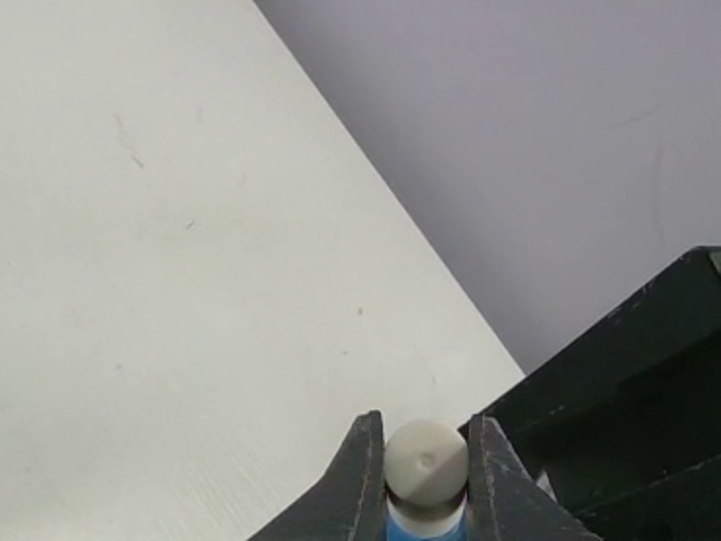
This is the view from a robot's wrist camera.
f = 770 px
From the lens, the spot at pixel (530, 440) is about 214 mm away.
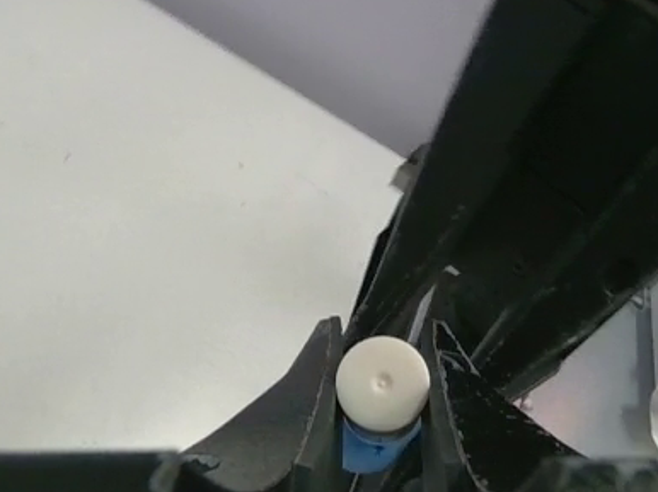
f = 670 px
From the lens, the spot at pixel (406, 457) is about 153 mm away.
